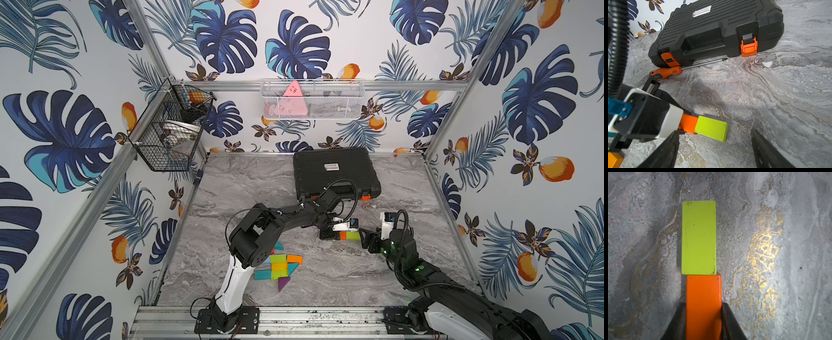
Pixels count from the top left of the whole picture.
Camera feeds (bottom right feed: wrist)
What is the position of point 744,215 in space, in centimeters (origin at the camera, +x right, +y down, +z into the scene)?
(2.2, -3.6, 10.2)

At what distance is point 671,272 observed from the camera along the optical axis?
3.69 inches

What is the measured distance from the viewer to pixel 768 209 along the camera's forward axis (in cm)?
10.4

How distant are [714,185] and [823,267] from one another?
121 mm

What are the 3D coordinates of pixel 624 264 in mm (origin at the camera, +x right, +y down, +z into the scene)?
(-91, 8, 89)

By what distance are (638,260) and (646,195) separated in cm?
6.0

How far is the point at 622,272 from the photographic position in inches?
3.51

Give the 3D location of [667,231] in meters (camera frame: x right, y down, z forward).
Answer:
(-0.050, -0.022, 0.094)

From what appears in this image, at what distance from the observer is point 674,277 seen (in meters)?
0.094

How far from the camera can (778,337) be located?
103 millimetres

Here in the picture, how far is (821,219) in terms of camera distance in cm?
10.9

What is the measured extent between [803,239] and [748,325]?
0.284ft

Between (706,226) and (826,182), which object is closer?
(706,226)

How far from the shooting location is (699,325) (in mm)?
81

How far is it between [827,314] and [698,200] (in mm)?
147

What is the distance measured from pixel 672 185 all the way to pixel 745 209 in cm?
7.5

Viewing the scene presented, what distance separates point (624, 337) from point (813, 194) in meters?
0.213

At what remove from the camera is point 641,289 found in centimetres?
9.1

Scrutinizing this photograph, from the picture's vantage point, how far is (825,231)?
10.9 centimetres

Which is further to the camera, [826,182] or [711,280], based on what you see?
[826,182]
